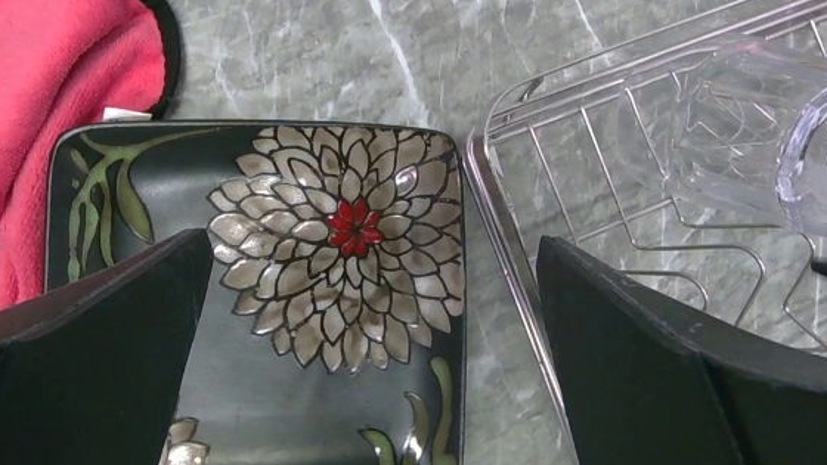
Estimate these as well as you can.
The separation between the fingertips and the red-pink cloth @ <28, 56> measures 20 centimetres.
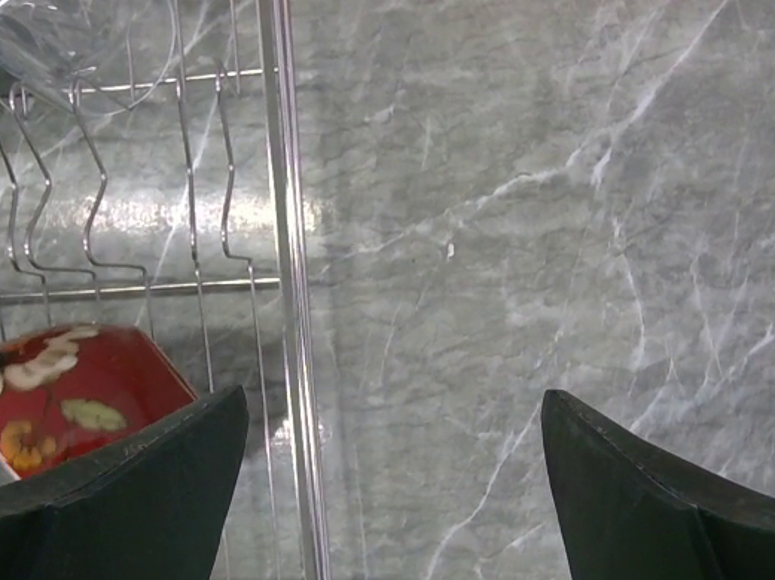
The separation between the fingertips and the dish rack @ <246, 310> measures 21 centimetres.
